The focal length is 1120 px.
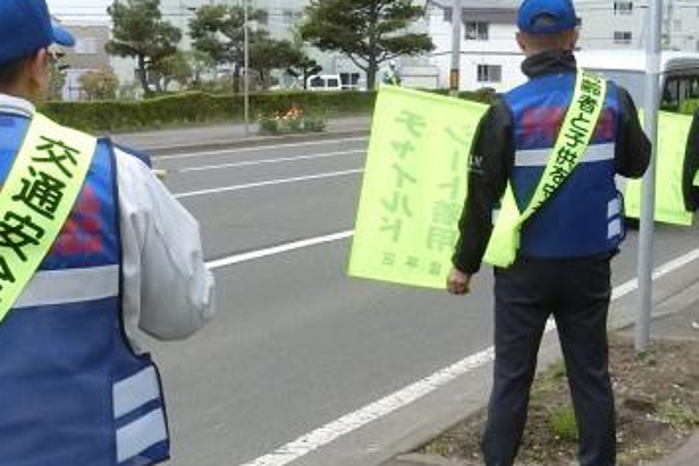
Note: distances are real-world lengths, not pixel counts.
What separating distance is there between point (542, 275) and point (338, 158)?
18.8 meters

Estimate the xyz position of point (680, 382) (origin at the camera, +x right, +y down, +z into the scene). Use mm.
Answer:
(1746, 786, 5855)

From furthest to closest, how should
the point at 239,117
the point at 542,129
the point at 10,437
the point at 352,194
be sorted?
the point at 239,117 → the point at 352,194 → the point at 542,129 → the point at 10,437

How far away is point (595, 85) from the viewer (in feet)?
13.5

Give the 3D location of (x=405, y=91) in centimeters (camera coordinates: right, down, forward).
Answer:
(24, -59, 467)

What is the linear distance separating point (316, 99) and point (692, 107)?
78.2 feet

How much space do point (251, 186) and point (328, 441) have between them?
11.9m

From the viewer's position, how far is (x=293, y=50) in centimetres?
5435

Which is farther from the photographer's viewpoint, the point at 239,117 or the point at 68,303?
the point at 239,117

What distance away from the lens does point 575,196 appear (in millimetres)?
4028

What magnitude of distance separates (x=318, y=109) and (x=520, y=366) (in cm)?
3277

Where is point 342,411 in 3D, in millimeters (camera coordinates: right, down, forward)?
(-36, 961, 6016)

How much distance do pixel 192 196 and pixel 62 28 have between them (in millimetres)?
13373

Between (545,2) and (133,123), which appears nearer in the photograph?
(545,2)

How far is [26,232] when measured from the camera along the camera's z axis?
204 cm

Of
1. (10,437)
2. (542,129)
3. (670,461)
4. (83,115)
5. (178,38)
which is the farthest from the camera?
(178,38)

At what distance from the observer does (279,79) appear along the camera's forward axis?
62.8 m

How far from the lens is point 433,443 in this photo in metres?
5.03

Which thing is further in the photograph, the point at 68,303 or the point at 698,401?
the point at 698,401

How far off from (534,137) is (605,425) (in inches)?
44.8

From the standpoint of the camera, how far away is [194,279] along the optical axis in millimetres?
2235

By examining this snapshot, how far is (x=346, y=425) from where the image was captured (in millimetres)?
5756

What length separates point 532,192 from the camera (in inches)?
158
